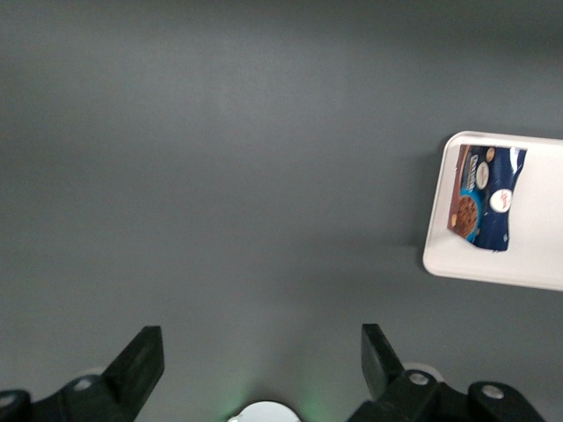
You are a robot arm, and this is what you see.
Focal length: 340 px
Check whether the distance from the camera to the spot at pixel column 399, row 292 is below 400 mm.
No.
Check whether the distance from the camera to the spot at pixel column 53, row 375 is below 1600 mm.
Yes.
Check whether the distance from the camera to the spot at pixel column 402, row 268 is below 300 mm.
No.
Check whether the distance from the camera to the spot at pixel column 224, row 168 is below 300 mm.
No.
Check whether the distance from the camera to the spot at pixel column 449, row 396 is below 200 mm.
Yes.
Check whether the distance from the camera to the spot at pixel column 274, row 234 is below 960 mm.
Yes.
